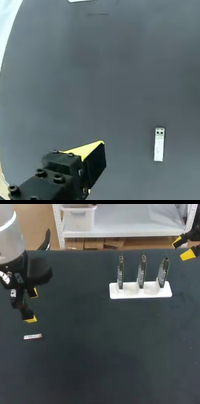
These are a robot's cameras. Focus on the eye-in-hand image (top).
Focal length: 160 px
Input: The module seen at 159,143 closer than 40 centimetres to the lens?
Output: yes
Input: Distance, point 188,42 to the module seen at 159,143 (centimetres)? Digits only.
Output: 17.4
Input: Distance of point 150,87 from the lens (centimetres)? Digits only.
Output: 25.0
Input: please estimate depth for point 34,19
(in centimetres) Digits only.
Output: 37.5
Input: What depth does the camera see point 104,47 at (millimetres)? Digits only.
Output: 285
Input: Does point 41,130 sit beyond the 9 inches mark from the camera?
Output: yes
